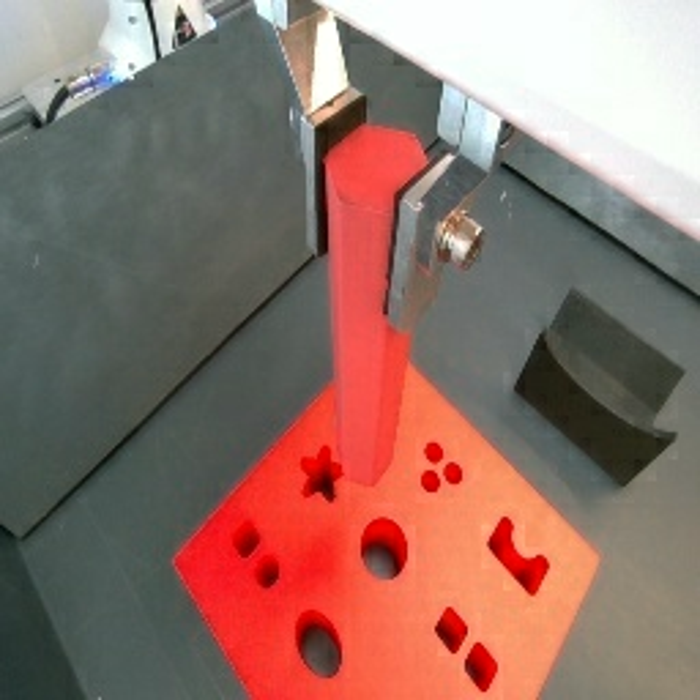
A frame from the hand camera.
* **camera-to-point <239, 378> distance:** 442 mm
* **estimated depth of the wide flat red block @ <381, 643>:** 292 mm
* **nearest to cam (point <436, 499>|point <203, 162>):** Point <436, 499>
* **camera depth of point <537, 381>:** 411 mm
